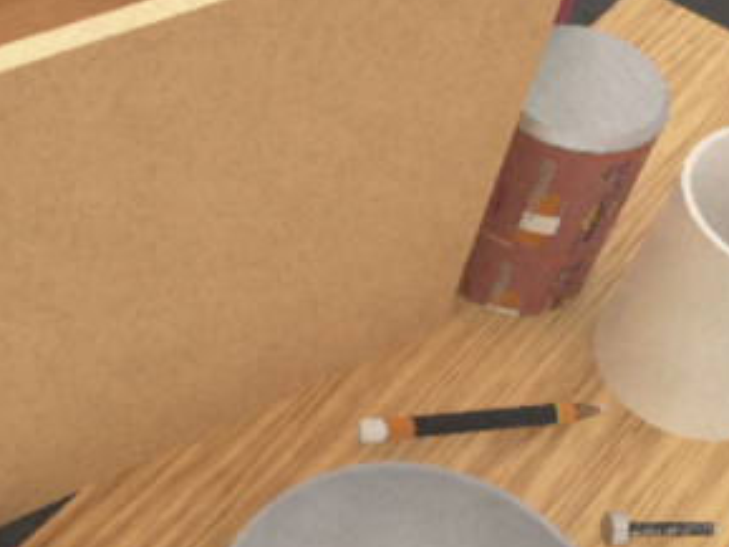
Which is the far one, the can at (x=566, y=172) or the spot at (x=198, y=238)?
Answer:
The can at (x=566, y=172)
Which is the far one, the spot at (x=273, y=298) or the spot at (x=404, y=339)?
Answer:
The spot at (x=404, y=339)
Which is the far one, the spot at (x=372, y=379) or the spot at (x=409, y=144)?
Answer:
The spot at (x=372, y=379)
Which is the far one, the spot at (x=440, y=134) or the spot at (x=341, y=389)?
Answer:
The spot at (x=341, y=389)
